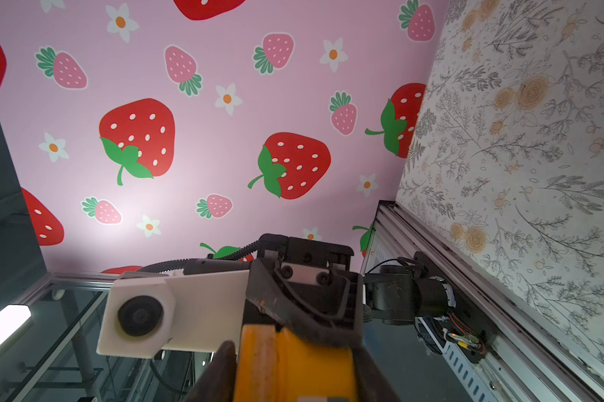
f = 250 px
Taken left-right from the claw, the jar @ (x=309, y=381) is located 0.5 centimetres to the right.
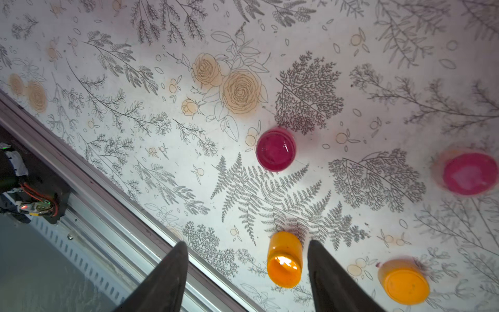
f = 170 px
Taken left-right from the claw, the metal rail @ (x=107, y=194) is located 17.6 centimetres to the left.
